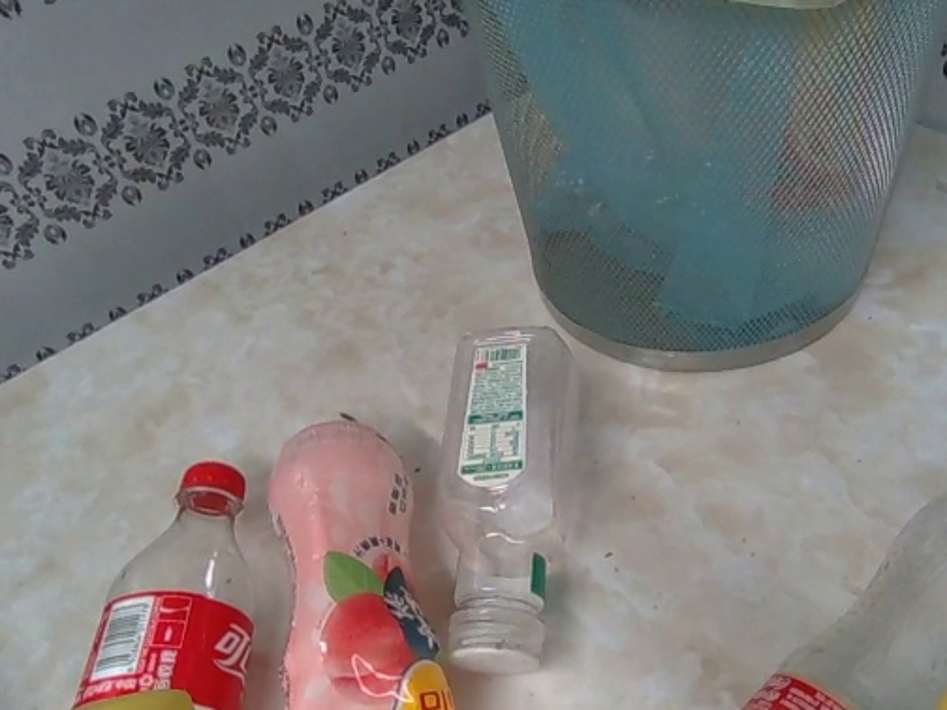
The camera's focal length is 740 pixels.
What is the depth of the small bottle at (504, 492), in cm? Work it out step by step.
Actual span ≈ 16.1 cm
Opposite edges: (490, 671), (517, 330)
Span in pixels = √((517 - 490)² + (671 - 330)²) = 342 px
Depth = focal length × actual span / span in pixels = 740 × 16.1 / 342 = 34.8 cm
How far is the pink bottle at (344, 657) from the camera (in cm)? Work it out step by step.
Actual span ≈ 5.8 cm
Opposite edges: (283, 661), (437, 651)
Span in pixels = √((437 - 283)² + (661 - 651)²) = 154 px
Depth = focal length × actual span / span in pixels = 740 × 5.8 / 154 = 27.9 cm
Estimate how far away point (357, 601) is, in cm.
28.8
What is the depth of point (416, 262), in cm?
52.5
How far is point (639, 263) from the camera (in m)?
0.37
